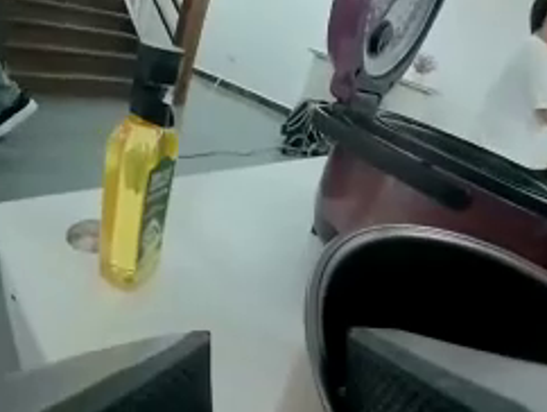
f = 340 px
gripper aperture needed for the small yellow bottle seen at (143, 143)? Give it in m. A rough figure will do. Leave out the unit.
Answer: 0.05
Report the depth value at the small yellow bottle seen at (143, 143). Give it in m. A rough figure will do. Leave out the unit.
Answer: 0.25
